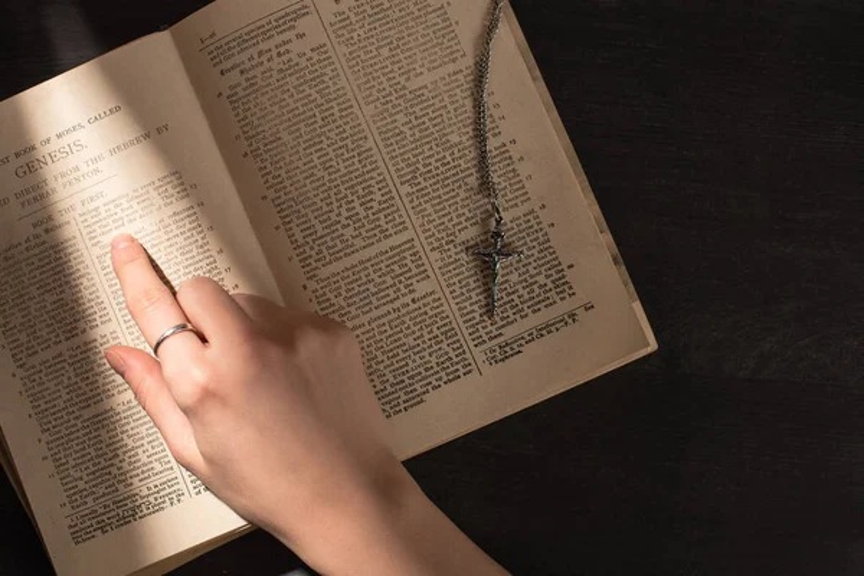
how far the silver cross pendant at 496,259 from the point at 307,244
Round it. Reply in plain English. Straight-line distance, the silver cross pendant at 496,259 to the point at 307,244: 3 inches.
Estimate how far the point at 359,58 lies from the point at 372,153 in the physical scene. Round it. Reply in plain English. Straight-line distance, the point at 372,153 to the point at 359,58: 2 inches.
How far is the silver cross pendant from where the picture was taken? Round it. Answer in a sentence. Measured from the camera, the silver cross pendant is 21 inches away.
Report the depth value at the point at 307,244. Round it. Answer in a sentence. In this image, the depth of the point at 307,244 is roughly 21 inches.
